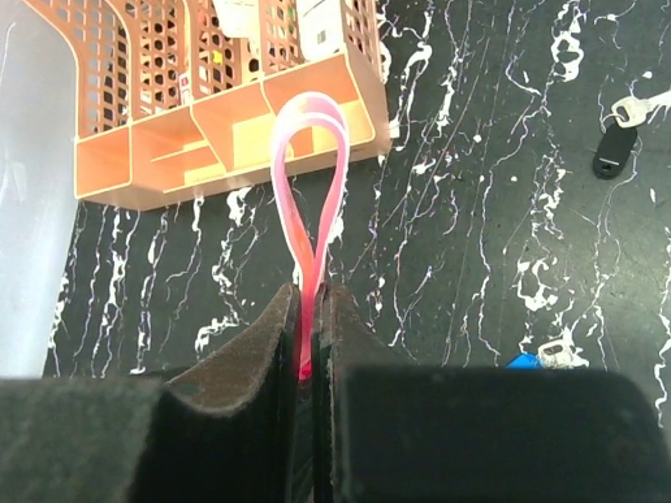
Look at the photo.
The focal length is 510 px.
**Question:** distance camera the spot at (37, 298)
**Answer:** 26.4 inches

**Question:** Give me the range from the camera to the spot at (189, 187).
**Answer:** 21.0 inches

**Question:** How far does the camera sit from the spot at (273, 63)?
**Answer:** 18.2 inches

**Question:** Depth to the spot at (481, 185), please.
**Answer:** 17.3 inches

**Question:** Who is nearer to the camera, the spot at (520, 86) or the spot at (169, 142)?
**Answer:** the spot at (520, 86)

